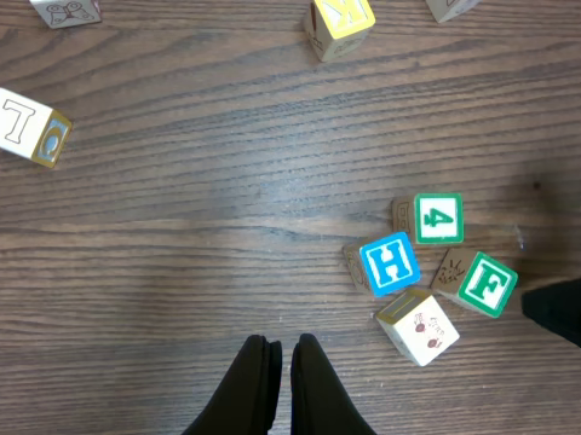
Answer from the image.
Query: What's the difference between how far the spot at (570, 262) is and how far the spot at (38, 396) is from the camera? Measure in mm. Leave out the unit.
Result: 62
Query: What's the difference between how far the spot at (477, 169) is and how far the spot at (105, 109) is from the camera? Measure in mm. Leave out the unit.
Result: 39
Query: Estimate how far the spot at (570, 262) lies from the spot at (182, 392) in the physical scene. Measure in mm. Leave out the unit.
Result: 274
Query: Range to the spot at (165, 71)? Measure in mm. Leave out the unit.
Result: 240
